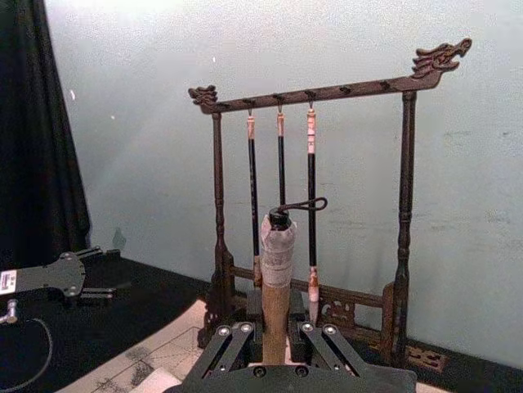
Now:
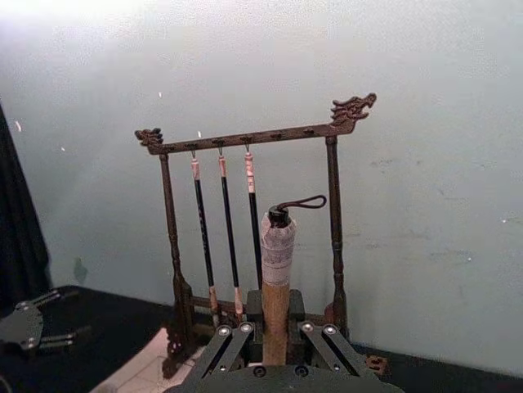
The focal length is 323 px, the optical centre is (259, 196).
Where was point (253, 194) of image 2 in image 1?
[313, 155]
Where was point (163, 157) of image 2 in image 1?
[216, 116]
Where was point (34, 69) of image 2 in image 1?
[92, 36]
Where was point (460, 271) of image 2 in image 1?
out of view
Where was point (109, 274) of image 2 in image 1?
[147, 245]
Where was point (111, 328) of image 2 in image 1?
[146, 296]
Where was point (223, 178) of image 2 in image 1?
[280, 137]
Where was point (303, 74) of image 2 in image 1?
[374, 33]
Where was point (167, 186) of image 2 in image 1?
[218, 147]
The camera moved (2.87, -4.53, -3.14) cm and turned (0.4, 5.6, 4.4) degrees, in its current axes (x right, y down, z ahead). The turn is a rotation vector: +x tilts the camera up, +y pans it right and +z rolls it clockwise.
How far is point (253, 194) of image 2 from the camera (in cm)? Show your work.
Same point in image 1: (313, 155)
Lens distortion: small
With the camera's turn undone = (313, 155) rotated by (-0.4, -5.6, -4.4) degrees = (278, 155)
Disparity in y = 155 - 194 = -39 px
Pixels from centre = 155 - 196 = -41 px
Depth = (focal length * move down - pixels from centre * move ahead) / disparity = (323 * (-4.53) - (-41) * (-3.14)) / (-39) = (-1463.19 - 128.74) / (-39) = -1591.93 / (-39) = 40.8 cm
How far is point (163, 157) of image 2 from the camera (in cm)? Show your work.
Same point in image 1: (216, 116)
Lens distortion: small
With the camera's turn undone = (216, 116) rotated by (-0.4, -5.6, -4.4) degrees = (177, 122)
Disparity in y = 122 - 157 = -35 px
Pixels from centre = 122 - 196 = -74 px
Depth = (focal length * move down - pixels from centre * move ahead) / disparity = (323 * (-4.53) - (-74) * (-3.14)) / (-35) = (-1463.19 - 232.36) / (-35) = -1695.55 / (-35) = 48.4 cm
